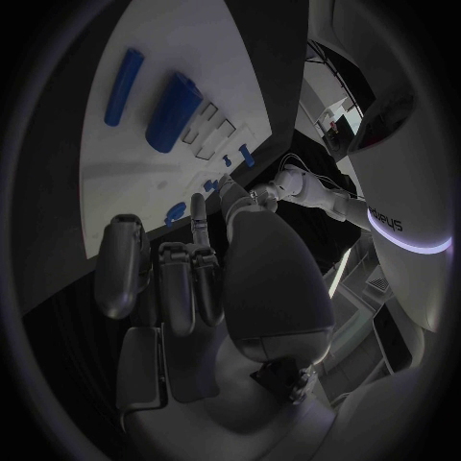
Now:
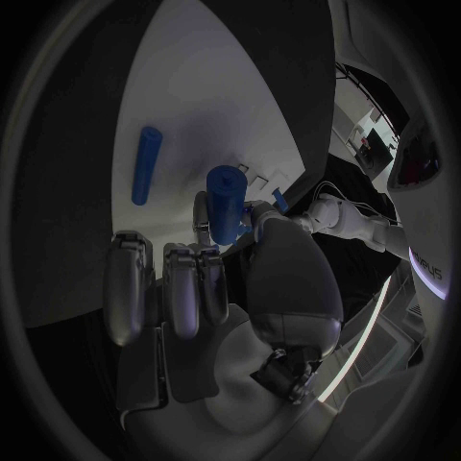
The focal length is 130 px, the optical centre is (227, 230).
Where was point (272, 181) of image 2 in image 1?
[239, 132]
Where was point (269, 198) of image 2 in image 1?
[236, 154]
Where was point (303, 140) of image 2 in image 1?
[271, 100]
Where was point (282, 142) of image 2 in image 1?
[251, 95]
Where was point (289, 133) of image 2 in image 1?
[258, 87]
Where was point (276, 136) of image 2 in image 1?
[245, 87]
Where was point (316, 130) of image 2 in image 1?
[284, 93]
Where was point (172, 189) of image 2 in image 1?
[143, 119]
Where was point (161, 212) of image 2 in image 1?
[130, 146]
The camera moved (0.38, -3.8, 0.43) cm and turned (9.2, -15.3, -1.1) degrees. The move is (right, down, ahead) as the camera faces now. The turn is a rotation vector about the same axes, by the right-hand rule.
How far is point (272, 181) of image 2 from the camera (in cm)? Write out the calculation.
In image 1: (239, 132)
Lens distortion: too large to triangulate
Depth ≈ 23.1 cm
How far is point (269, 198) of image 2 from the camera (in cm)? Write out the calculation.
In image 1: (236, 154)
Lens distortion: too large to triangulate
Depth ≈ 29.6 cm
